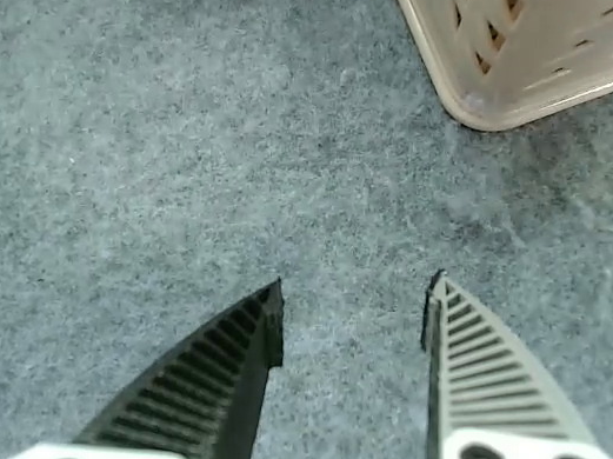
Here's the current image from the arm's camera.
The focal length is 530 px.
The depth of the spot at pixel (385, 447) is 0.163m.
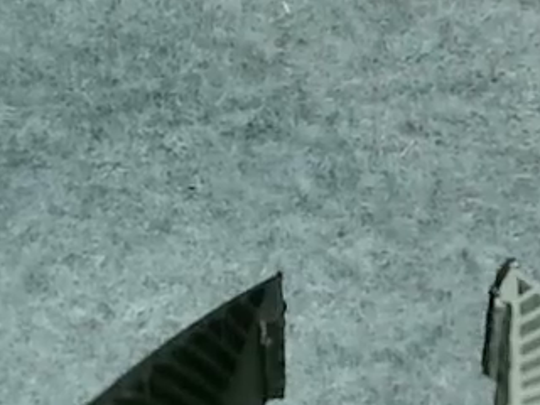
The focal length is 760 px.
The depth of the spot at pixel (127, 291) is 0.165m.
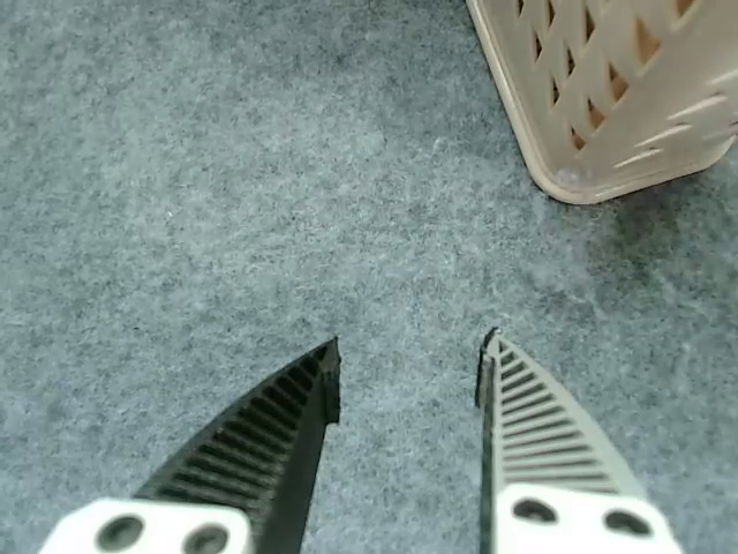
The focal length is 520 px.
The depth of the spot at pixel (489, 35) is 0.184m.
